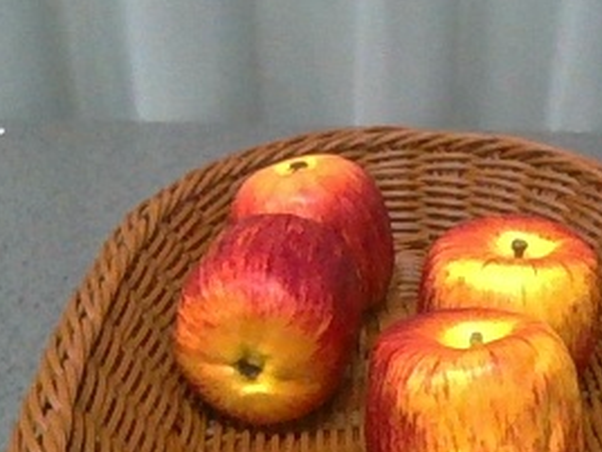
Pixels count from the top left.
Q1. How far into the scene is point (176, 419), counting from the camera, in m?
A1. The depth is 0.319 m.

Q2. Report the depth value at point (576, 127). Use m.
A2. Somewhere near 0.652 m.

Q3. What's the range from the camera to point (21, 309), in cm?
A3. About 43.5 cm.

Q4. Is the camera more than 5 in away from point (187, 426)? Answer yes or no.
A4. Yes

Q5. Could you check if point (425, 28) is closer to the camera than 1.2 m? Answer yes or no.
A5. Yes

